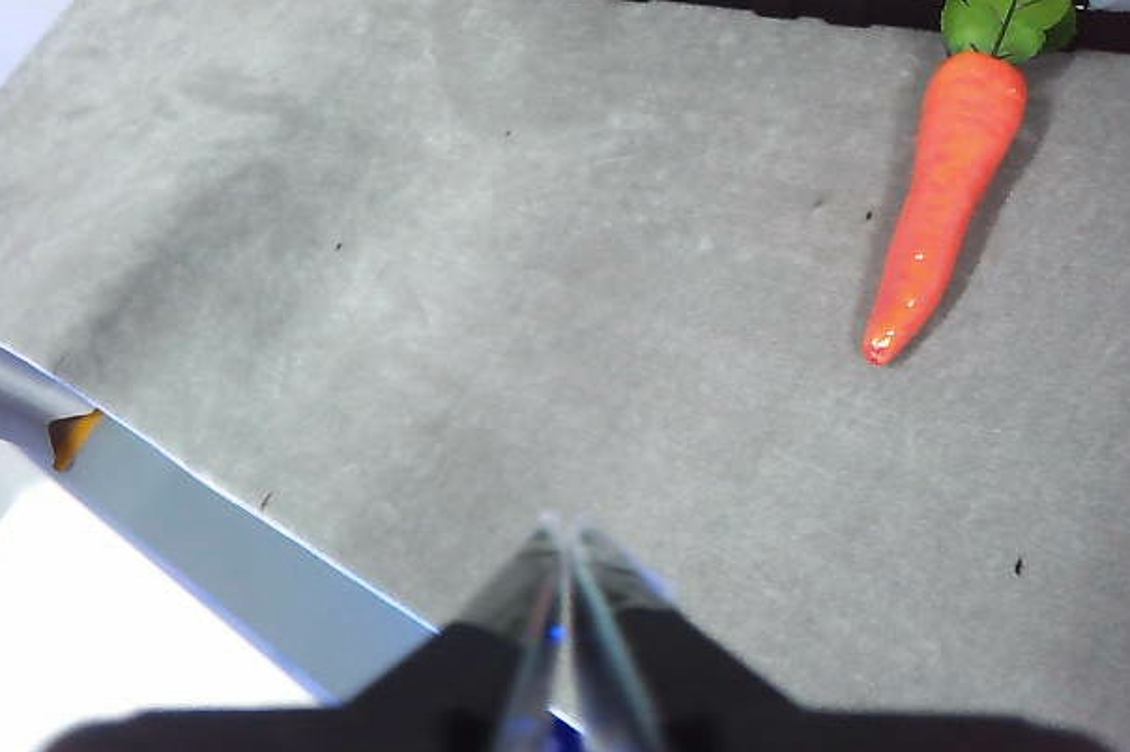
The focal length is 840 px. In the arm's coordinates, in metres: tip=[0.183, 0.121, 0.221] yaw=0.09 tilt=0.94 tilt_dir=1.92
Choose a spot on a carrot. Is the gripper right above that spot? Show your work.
Carrot: pixel (1011, 10)
Going straight down, the gripper lands at: (755, 734)
Offset right in the picture ≈ 0.142 m
Offset up in the picture ≈ 0.265 m
Picture right, in the arm's axes = (cos(yaw), sin(yaw)) = (cos(0.09), sin(0.09)) = (0.996, 0.090)
Picture up, in the arm's axes = (-sin(yaw), cos(yaw)) = (-0.090, 0.996)
Move = offset right · picture right + offset up · picture up = 0.142 · (0.996, 0.090) + 0.265 · (-0.090, 0.996) = (0.118, 0.277) m
Goal = tip + move = (0.183, 0.121) + (0.118, 0.277) = (0.301, 0.398) m
Length of the move = √(0.118² + 0.277²) = 0.301 m
Lined up (within 0.02 m)? 0.301 ≥ 0.02, so no
